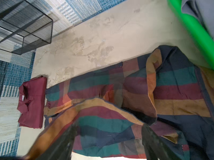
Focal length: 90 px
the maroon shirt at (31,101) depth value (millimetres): 511
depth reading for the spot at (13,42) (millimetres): 640
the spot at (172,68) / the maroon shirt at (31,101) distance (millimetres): 666
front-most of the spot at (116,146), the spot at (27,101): spot at (116,146)
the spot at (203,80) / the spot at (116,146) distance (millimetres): 260
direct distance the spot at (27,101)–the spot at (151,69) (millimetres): 684
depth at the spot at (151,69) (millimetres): 238
